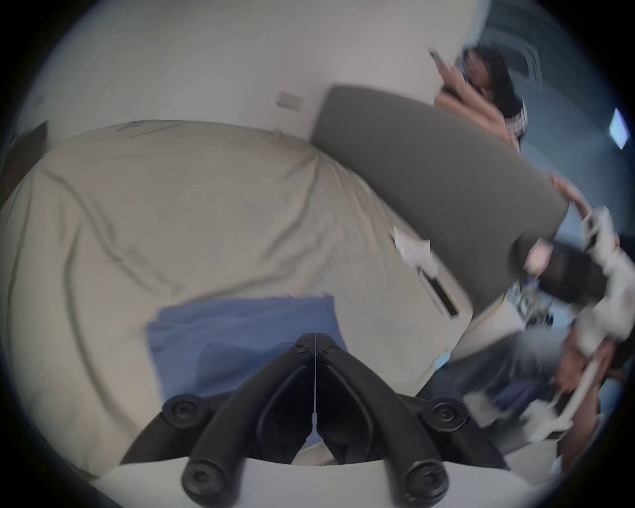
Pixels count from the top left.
Tell me how far it is between the surface at (423, 290) and the surface at (364, 257). [mm] Number only.
Answer:
195
More than 2000 mm between the camera and the surface at (298, 101)? Yes or no?
Answer:
no
Let me know the depth of the surface at (234, 284). [mm] Number only.
Answer:
250
Quick one: the surface at (412, 171) nearer the lens than the surface at (364, 257)? Yes or no?
Answer:
no
Tell me how far into the scene the surface at (423, 290) sits, measured from the camera. [mm] Number only.
Answer:
444
Camera-to-surface at (338, 214) range in mm? Number only.
Answer:
534
Checking: how far is the surface at (390, 333) from my camera right now in mm? Number only.
Answer:
301
